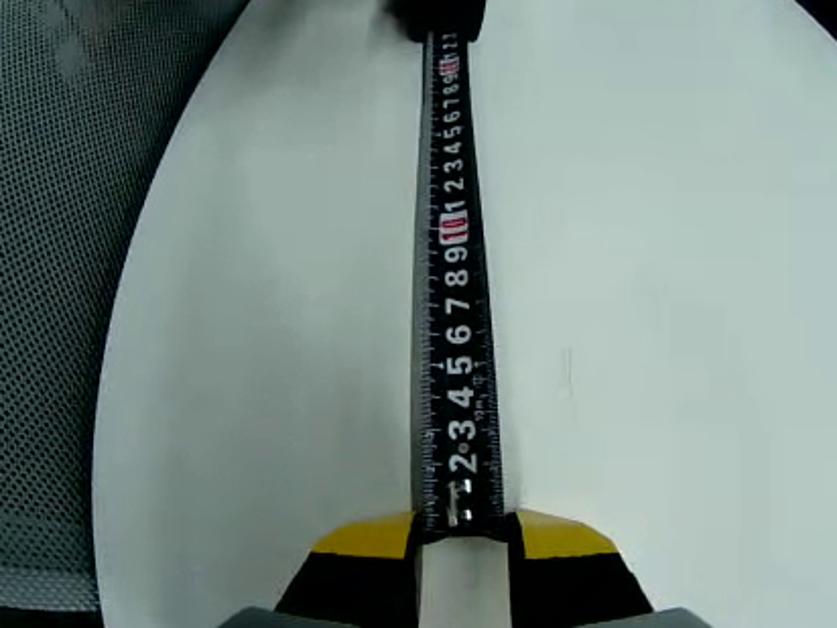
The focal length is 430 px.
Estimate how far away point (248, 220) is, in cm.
17.0
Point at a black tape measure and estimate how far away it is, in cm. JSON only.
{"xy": [460, 458], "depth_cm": 12.0}
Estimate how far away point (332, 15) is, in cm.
23.0
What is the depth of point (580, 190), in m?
0.171
